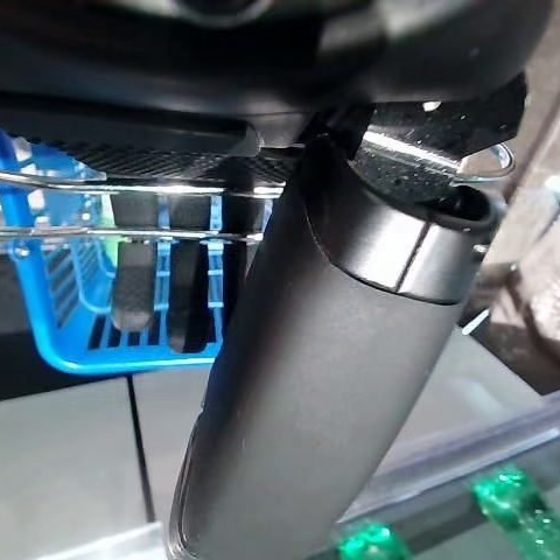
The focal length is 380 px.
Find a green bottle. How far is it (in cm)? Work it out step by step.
Pixel: (510, 501)
Edge pixels: (511, 539), (549, 507)
Apparent size = sqrt((549 - 511)**2 + (539 - 507)**2) = 50 px
Physical size ~ 5.2 cm
Depth = focal length * physical size / apparent size = 380 * 5.2 / 50 = 39.5 cm
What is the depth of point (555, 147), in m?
0.779
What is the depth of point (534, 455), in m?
0.442
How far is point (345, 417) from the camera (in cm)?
7.4
